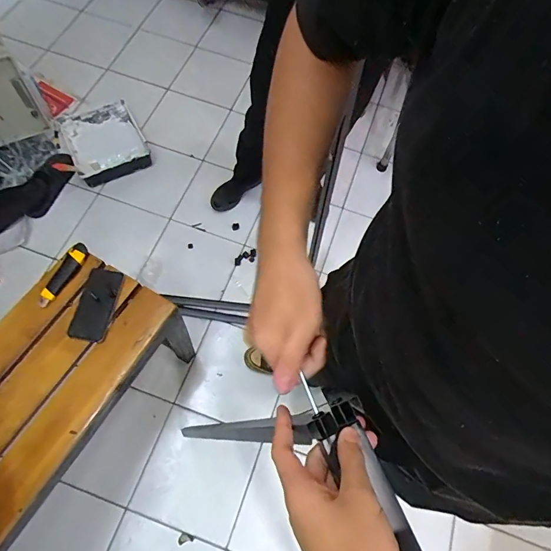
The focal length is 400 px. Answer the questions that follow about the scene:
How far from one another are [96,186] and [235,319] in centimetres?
70.4

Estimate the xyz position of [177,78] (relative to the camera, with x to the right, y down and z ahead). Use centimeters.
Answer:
(-40.3, -80.9, 163.3)

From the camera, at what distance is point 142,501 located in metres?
1.064

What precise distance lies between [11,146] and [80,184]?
247 millimetres

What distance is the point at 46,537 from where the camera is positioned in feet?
3.334

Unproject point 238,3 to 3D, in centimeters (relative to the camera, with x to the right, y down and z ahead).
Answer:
(-16.5, -122.2, 178.8)

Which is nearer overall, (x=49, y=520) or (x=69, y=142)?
(x=49, y=520)

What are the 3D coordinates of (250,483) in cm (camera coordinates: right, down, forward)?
(-7.0, 58.3, 111.7)

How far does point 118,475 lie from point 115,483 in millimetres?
19

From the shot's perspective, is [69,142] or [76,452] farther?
[69,142]

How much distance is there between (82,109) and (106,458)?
124.0cm

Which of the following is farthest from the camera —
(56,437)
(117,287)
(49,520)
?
(49,520)

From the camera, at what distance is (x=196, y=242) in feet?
4.516

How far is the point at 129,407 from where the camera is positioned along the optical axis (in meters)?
1.130

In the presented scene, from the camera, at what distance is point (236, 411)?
1196 mm

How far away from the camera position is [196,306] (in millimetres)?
1279

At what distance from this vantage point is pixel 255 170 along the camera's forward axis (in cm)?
143.5

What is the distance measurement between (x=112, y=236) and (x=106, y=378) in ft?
2.379

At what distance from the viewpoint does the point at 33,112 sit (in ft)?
4.510

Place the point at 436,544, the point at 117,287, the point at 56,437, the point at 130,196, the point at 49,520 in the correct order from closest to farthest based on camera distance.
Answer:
the point at 56,437, the point at 117,287, the point at 49,520, the point at 436,544, the point at 130,196

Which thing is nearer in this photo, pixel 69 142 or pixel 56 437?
pixel 56 437

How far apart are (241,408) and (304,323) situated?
0.943 m

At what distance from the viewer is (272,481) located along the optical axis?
113.3cm
